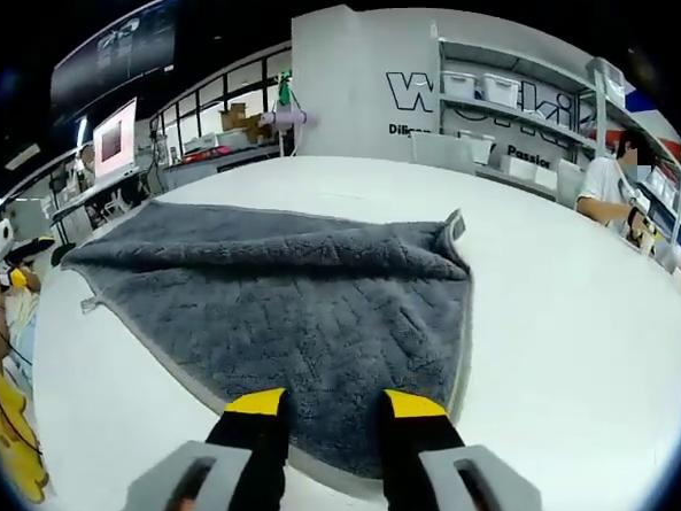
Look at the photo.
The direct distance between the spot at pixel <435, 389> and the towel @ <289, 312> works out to four inches.
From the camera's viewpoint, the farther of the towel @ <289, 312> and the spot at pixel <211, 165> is the spot at pixel <211, 165>.
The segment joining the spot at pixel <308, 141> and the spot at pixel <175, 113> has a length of one hundred fifty-four inches.
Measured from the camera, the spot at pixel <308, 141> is one hundred one inches away.
